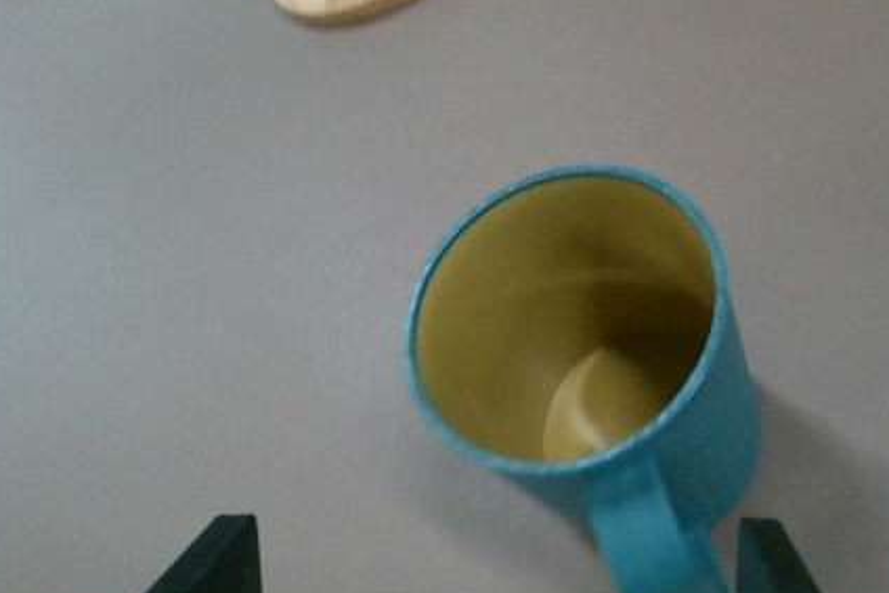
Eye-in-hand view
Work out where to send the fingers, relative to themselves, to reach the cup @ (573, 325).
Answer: You'd move 1.8 cm right, 3.1 cm up and 10.7 cm forward.
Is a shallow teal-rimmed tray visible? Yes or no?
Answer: No.
